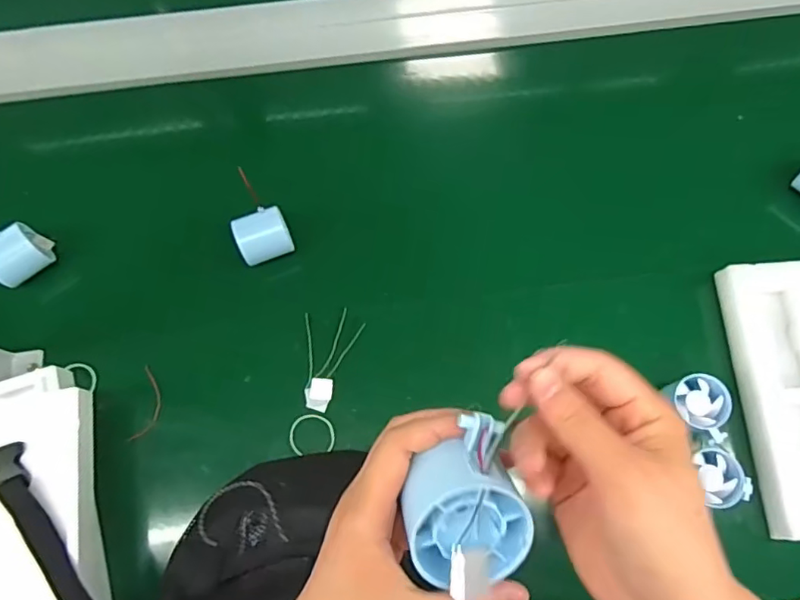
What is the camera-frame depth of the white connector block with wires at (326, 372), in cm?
59.2
